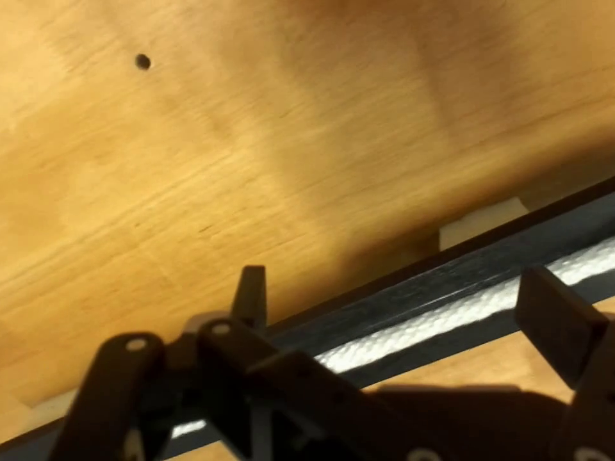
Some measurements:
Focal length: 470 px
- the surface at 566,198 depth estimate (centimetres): 25.3
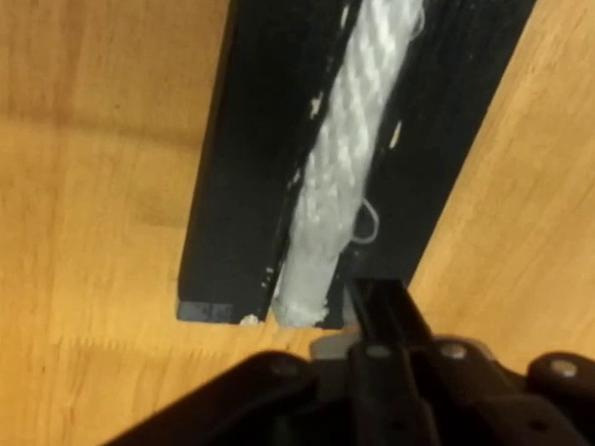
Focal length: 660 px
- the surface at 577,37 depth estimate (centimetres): 22.7
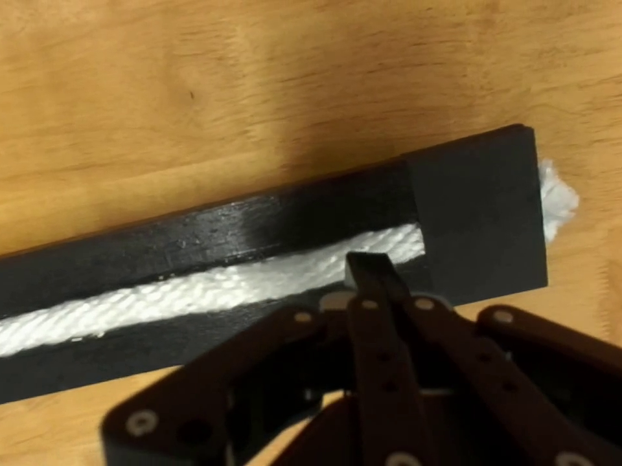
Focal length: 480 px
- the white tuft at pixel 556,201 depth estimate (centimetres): 20.5
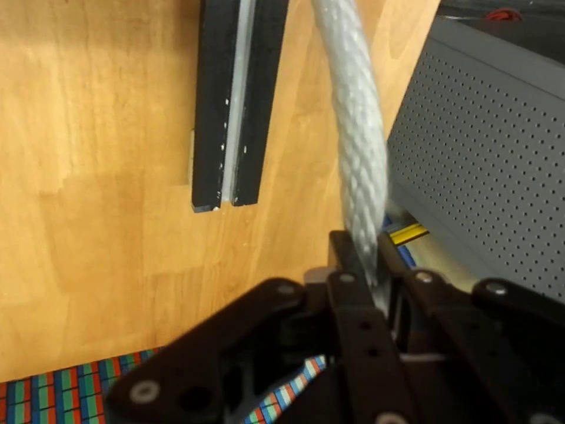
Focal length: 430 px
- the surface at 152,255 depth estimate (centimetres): 51.1
